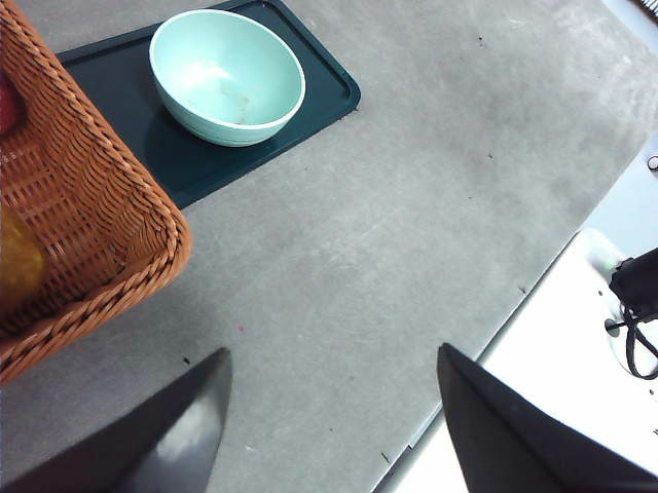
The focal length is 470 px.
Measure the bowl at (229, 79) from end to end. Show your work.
Physical size ≈ 12.0 cm
Endpoints: (169, 20), (279, 129)
Size in pixels = √((279 − 169)² + (129 − 20)²) = 155 px
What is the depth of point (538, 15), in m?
0.71
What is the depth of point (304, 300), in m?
0.37
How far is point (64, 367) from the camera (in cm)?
29.3
